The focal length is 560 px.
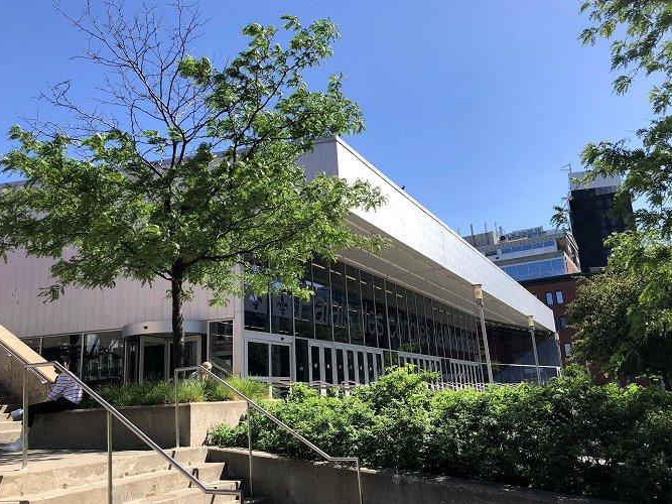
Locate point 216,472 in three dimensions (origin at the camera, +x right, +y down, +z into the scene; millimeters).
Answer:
(-1692, 3107, 7928)

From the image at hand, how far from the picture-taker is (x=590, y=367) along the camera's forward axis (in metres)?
28.3

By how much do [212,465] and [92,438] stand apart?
8.39 ft

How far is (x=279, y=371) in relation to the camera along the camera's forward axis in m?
17.9

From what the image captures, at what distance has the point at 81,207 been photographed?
8.44 m

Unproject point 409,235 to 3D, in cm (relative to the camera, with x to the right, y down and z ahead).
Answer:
(265, -60, 2017)

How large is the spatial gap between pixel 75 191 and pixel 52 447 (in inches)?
170

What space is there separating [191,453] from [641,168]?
299 inches

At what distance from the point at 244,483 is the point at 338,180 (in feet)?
17.8

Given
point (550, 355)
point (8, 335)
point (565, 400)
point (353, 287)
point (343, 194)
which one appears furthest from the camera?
point (550, 355)

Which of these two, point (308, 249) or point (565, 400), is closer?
point (565, 400)

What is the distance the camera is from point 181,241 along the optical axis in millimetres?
8269

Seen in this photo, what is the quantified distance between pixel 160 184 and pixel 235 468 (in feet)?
14.9

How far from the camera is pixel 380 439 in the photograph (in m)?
7.06

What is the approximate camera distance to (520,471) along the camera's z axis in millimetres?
5789

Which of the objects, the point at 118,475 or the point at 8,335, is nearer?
the point at 118,475

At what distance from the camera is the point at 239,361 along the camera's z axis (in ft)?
53.3

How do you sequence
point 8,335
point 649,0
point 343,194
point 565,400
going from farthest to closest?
point 8,335
point 343,194
point 649,0
point 565,400

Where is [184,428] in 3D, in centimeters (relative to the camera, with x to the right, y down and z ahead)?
(-231, 270, 857)

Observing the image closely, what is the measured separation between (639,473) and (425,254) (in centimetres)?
1681

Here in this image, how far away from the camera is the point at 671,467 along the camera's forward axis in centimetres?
511

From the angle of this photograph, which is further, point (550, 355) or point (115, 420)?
point (550, 355)

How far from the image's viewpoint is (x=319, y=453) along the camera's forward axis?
6.71m
